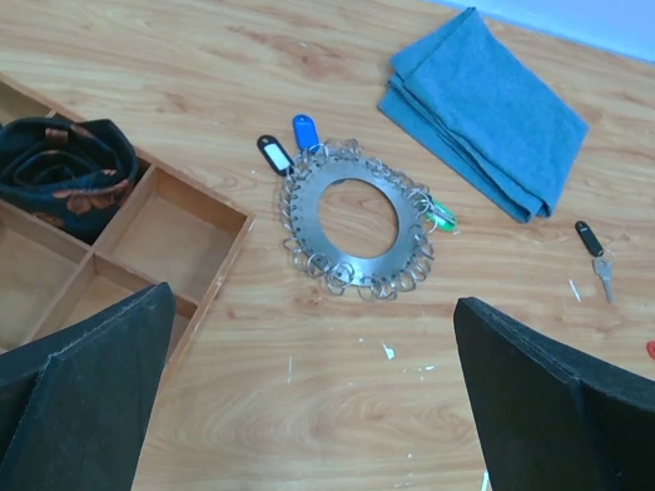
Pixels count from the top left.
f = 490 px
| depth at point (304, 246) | 44.6 cm |
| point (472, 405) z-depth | 13.3 cm |
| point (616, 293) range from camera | 57.4 cm |
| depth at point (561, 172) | 59.6 cm |
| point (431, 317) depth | 46.9 cm |
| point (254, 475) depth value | 35.9 cm |
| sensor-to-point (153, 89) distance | 45.6 cm |
